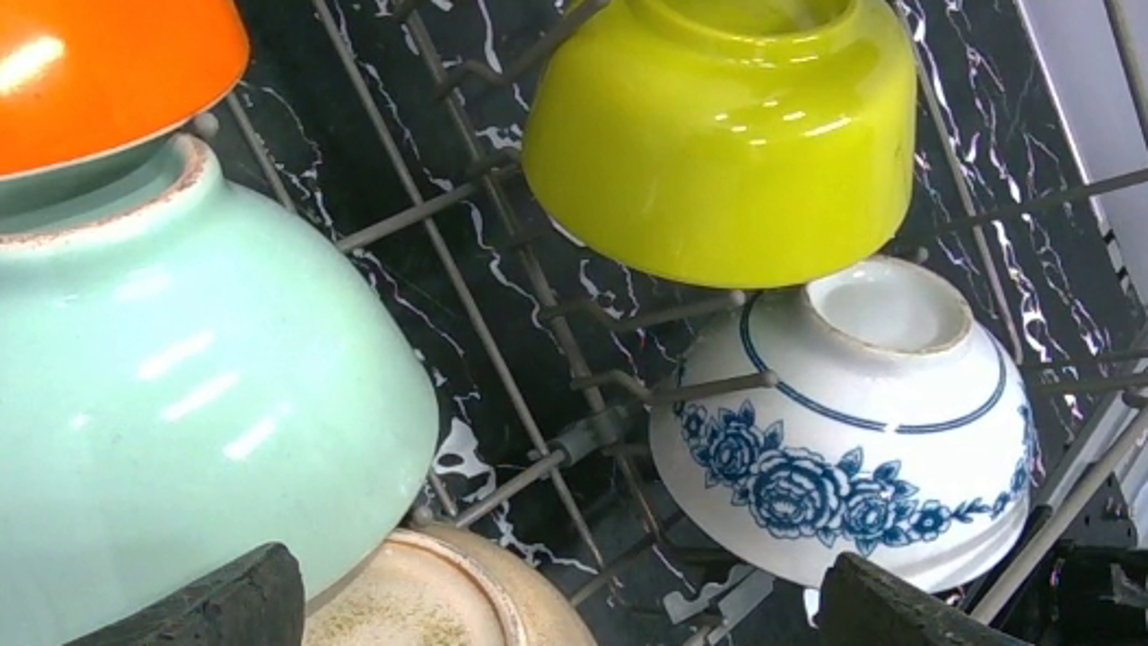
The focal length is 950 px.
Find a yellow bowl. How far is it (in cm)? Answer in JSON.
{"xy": [721, 132], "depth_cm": 22.2}
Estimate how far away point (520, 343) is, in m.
0.35
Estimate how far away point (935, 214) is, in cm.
51.6
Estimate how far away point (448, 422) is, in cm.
33.1
